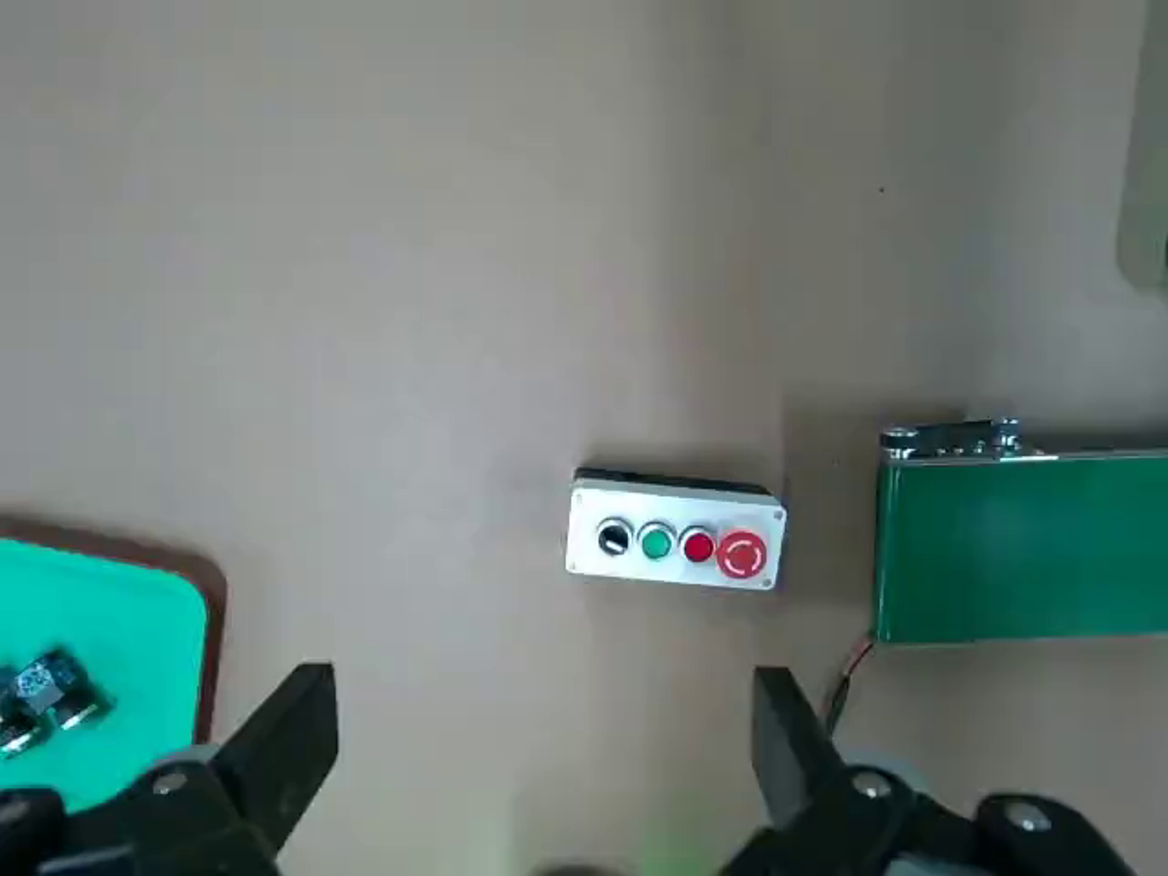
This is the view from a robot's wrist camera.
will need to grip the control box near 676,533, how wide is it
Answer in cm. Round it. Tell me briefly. roughly 8 cm
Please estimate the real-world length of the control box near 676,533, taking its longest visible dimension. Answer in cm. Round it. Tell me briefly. Somewhere around 17 cm.
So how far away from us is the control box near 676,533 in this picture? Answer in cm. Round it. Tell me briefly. The depth is 56 cm.
